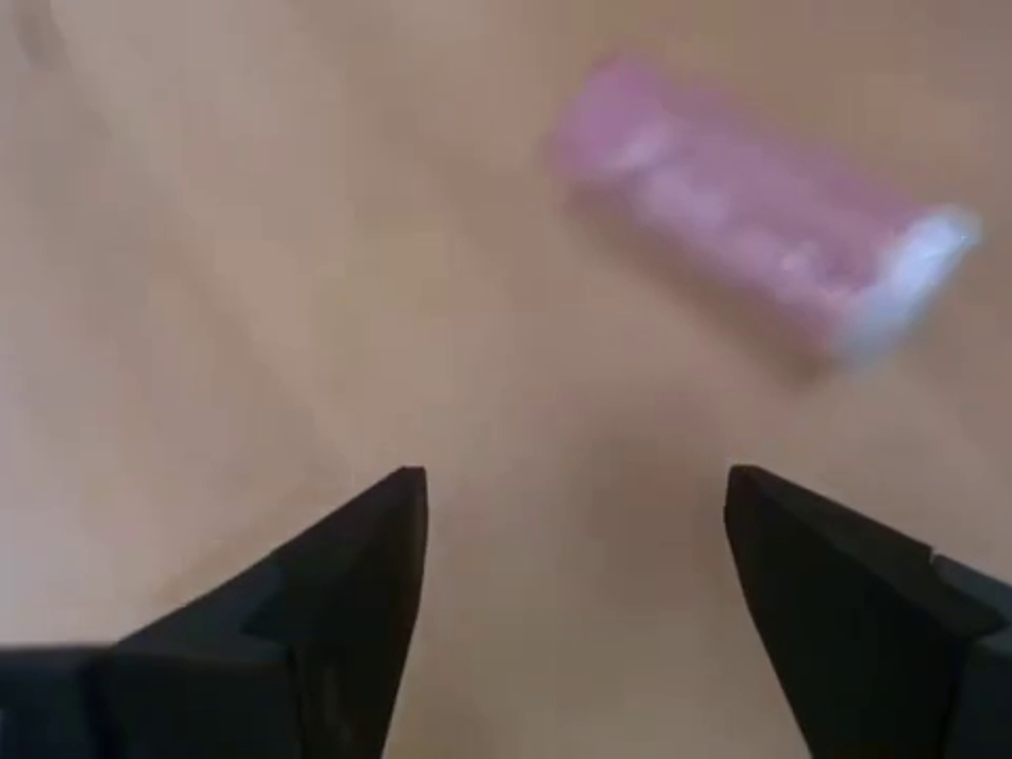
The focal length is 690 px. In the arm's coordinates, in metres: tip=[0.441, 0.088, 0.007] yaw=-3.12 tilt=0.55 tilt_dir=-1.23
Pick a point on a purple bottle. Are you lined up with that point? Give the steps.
Purple bottle: at (755, 201)
Spot straight below the gripper: (596, 496)
Offset right in the image ≈ 0.030 m
Offset up in the image ≈ 0.055 m
Image right, in the arm's axes = (cos(yaw), sin(yaw)) = (cos(-3.12), sin(-3.12)) = (-1.000, -0.022)
Image up, in the arm's axes = (-sin(yaw), cos(yaw)) = (0.022, -1.000)
Move = offset right × image right + offset up × image up = 0.030 × (-1.000, -0.022) + 0.055 × (0.022, -1.000) = (-0.029, -0.056) m
Target = tip + move = (0.441, 0.088) + (-0.029, -0.056) = (0.412, 0.032) m
Length of the move = √((-0.029)² + (-0.056)²) = 0.063 m
Lined up (within 0.02 m)? 0.063 ≥ 0.02, so no
